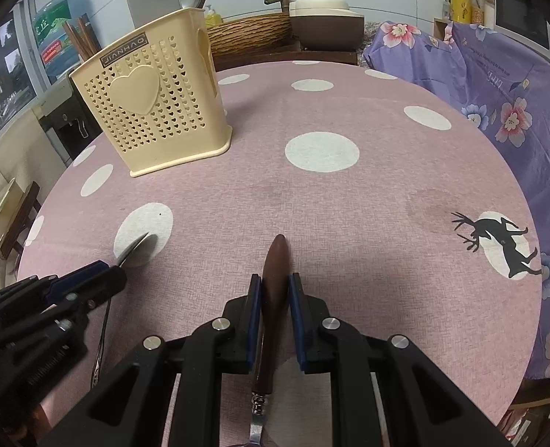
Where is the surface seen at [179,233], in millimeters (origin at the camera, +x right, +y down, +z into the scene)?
(-77, 8, 171)

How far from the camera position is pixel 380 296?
0.389 feet

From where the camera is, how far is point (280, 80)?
36.6 centimetres

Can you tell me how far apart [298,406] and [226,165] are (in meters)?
0.21

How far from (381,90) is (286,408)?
0.41 m

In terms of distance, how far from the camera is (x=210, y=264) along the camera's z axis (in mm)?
150

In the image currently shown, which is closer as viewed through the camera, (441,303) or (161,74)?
(441,303)

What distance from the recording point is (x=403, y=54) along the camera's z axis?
0.45 m

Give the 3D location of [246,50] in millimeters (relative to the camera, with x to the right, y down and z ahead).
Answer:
(-99, -604, 620)

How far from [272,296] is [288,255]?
3.1 cm

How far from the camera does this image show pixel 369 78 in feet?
1.12

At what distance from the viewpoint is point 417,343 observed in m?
0.10

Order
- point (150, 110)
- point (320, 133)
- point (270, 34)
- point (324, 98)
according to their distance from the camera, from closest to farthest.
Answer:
point (150, 110)
point (320, 133)
point (324, 98)
point (270, 34)

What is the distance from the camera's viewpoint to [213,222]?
17.2cm

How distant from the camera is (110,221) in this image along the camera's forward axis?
19.7cm

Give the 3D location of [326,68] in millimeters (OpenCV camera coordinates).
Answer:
(110, -332, 396)

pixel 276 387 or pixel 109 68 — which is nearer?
pixel 276 387

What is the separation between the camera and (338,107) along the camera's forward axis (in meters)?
0.27

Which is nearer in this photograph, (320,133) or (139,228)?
(139,228)

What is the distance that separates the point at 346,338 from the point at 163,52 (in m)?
0.23

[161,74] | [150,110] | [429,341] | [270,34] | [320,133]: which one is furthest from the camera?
[270,34]

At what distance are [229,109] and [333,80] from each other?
196 mm

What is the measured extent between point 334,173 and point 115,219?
0.737 ft
